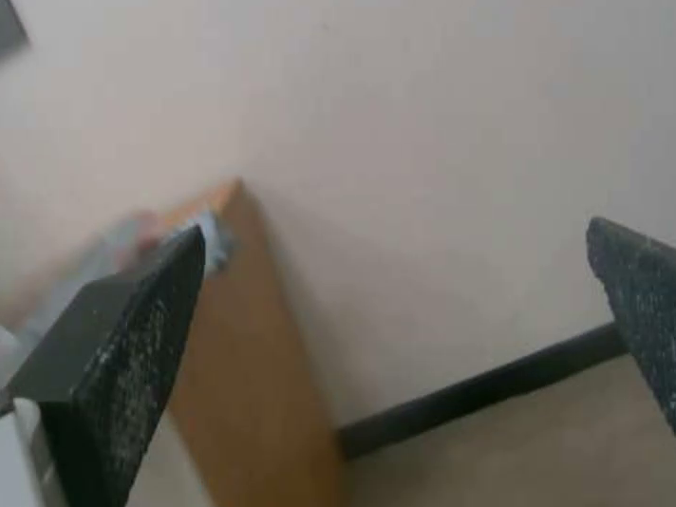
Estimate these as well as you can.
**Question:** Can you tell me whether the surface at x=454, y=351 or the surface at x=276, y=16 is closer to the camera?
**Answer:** Closer: the surface at x=276, y=16

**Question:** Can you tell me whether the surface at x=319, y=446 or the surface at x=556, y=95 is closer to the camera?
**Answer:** Closer: the surface at x=556, y=95

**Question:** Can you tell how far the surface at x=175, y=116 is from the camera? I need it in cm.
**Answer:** That's 67.8 cm.

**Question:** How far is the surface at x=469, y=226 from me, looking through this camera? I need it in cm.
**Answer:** Looks like 72.6 cm.

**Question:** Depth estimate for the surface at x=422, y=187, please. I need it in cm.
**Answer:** I'd estimate 70.6 cm.

